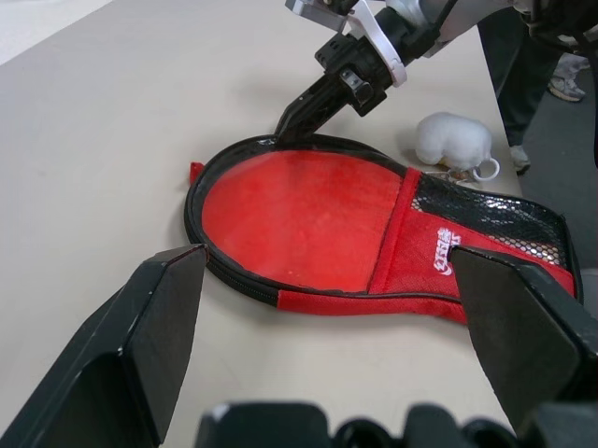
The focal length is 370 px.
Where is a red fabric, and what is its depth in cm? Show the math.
Pixel: (300, 217)
Endpoints: (213, 186), (382, 240)
Span in the image = sqrt((382 - 213)^2 + (240 - 186)^2) = 177 px
Physical span ≈ 13.2 cm
Depth = focal length * physical span / span in the image = 370 * 13.2 / 177 = 27.6 cm
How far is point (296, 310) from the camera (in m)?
0.219
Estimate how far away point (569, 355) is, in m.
0.061
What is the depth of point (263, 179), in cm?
29.0
